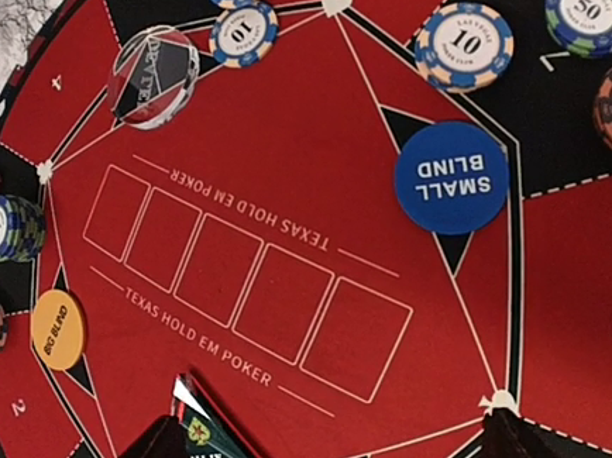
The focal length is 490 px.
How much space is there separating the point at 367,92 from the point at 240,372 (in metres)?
0.143

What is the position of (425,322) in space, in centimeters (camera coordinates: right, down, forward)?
(4.9, 3.9, 19.5)

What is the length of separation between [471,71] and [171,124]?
0.514 feet

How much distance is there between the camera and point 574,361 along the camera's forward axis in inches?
6.76

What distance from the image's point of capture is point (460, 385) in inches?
7.36

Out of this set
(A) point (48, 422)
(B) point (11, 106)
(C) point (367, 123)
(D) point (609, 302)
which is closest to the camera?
(D) point (609, 302)

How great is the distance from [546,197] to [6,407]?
350mm

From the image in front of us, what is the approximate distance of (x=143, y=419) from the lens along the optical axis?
0.238 m

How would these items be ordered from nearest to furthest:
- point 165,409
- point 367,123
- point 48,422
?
point 367,123
point 165,409
point 48,422

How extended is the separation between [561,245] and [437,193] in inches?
2.22

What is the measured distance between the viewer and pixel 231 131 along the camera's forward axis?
23.8cm

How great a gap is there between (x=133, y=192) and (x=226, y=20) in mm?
106

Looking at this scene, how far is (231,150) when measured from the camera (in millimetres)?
236

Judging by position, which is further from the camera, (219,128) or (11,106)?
(11,106)

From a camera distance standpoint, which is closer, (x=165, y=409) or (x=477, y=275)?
(x=477, y=275)

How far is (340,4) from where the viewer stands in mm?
225

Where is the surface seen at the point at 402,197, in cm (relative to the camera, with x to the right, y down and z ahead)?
(4.0, -1.3, 20.1)

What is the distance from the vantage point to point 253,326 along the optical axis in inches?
8.73

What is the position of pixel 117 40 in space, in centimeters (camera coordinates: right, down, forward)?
(-12.1, -11.7, 27.7)

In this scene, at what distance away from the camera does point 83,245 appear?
0.870 feet

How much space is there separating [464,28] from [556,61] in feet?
0.147

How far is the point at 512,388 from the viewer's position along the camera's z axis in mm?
180

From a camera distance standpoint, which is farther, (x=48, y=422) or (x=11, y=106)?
(x=11, y=106)
